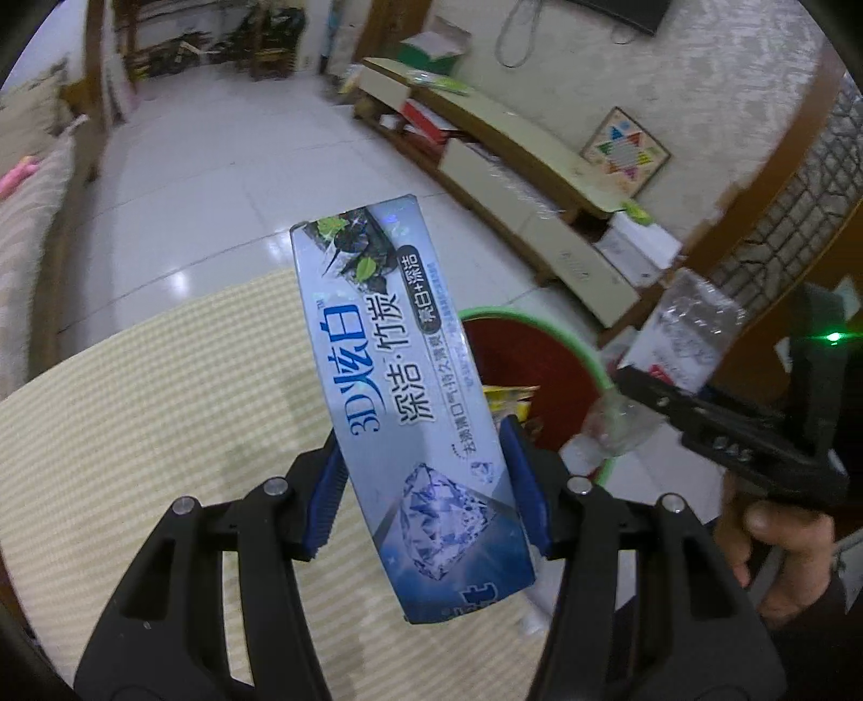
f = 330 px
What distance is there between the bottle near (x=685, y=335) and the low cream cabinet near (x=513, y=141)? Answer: 43.6 in
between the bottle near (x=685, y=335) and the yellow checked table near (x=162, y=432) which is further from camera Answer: the yellow checked table
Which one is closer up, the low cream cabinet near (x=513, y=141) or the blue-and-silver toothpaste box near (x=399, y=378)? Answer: the blue-and-silver toothpaste box
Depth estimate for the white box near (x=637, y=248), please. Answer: 35.8 in
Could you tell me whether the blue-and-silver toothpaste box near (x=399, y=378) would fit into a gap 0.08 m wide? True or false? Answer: true
